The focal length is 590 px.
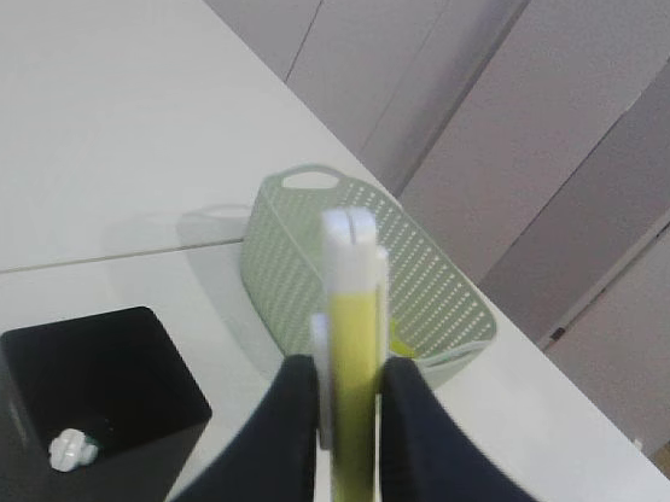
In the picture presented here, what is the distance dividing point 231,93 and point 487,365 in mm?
489

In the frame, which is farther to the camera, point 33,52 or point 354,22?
point 354,22

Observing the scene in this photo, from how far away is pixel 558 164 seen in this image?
177.7cm

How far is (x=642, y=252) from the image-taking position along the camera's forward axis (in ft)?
4.910

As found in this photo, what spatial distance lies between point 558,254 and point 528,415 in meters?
1.285

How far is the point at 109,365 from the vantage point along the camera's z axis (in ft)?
0.928

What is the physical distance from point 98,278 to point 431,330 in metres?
0.284

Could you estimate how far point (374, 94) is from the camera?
1.572 metres

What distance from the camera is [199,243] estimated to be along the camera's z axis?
0.540 meters

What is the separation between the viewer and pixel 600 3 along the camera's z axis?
161.2 centimetres

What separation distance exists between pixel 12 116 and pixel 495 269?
1665 millimetres

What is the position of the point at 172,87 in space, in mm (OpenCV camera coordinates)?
(-203, -204, 742)

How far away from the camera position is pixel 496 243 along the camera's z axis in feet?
6.312

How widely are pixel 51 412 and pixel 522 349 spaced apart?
513 mm

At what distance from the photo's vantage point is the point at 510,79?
176.4 cm

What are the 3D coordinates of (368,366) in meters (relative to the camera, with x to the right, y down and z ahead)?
(0.006, 0.020, 0.106)

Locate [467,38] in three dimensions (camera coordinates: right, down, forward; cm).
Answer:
(37.5, -60.2, 167.9)

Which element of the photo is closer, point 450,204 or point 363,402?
point 363,402

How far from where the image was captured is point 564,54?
1.685 metres

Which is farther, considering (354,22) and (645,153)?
(645,153)

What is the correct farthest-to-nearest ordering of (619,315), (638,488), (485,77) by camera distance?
(485,77)
(619,315)
(638,488)

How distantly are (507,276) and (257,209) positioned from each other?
156.7cm

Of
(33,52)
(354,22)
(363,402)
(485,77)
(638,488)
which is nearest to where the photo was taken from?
(363,402)
